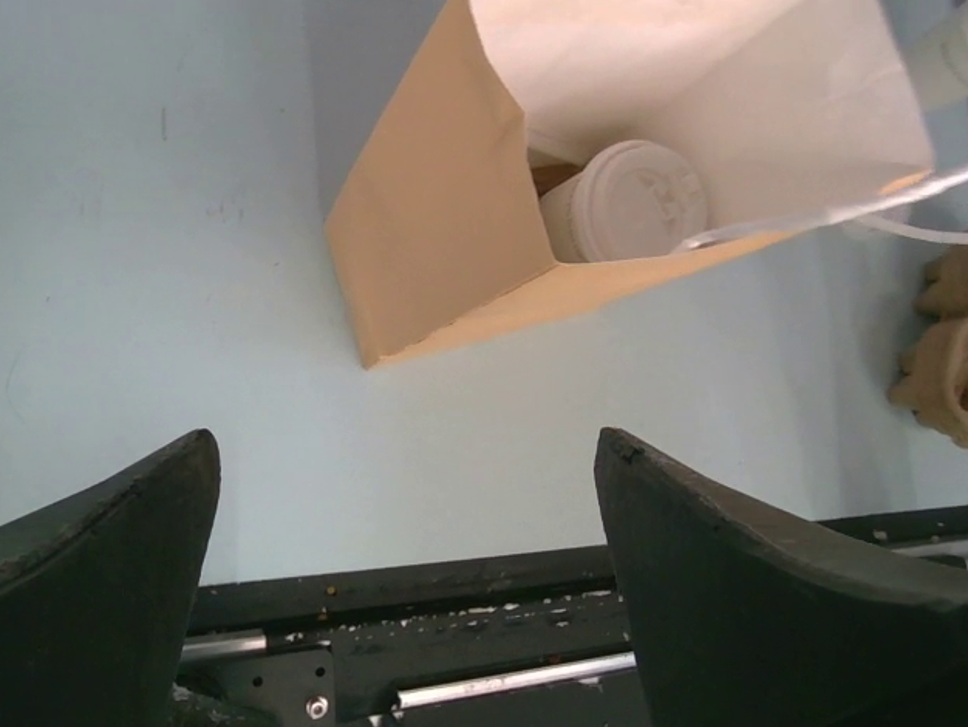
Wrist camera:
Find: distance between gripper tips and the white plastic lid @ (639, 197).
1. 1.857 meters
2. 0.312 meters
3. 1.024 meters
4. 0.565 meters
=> 2
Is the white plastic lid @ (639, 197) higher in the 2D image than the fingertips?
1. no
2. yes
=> 2
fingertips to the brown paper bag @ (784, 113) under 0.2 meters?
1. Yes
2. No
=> 2
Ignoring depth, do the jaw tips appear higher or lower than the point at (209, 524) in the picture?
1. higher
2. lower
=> 1
